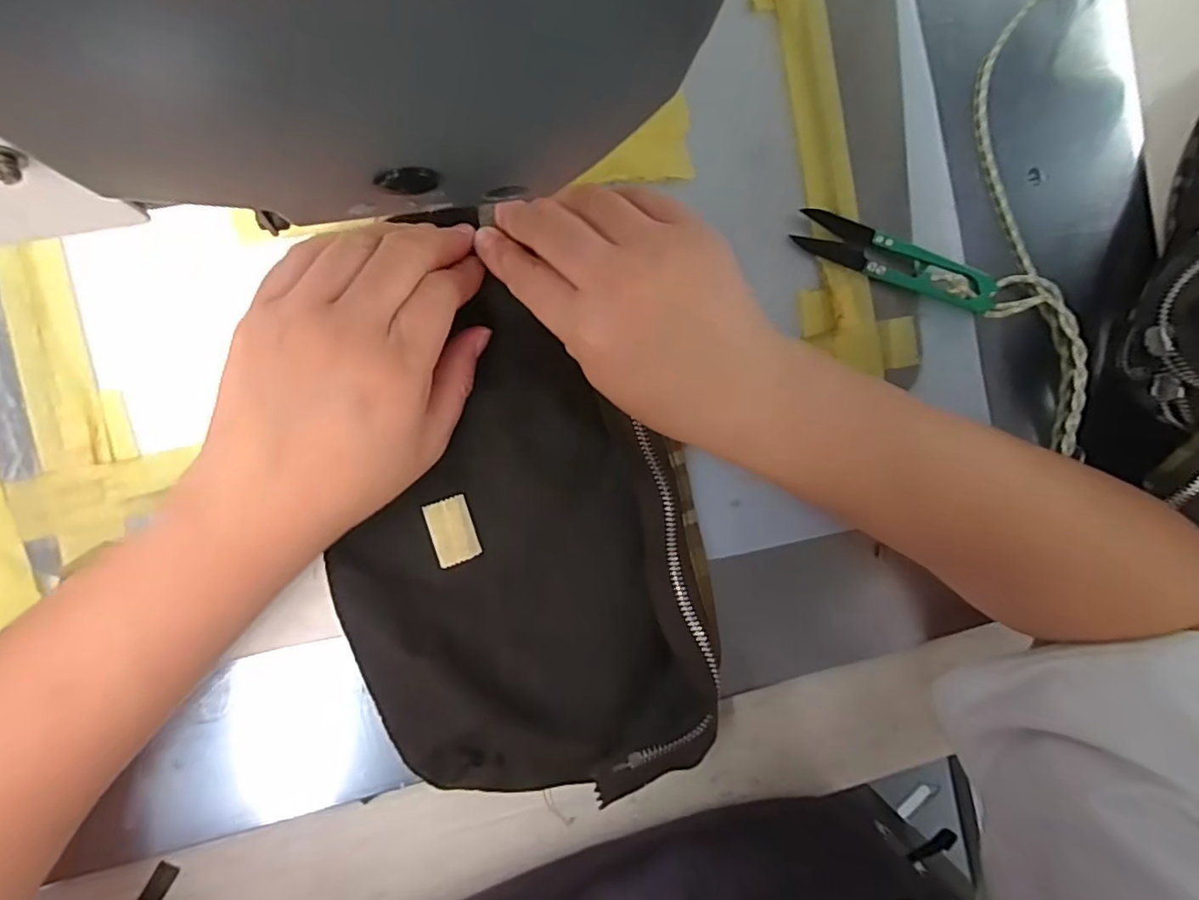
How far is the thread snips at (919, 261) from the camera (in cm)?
29.1
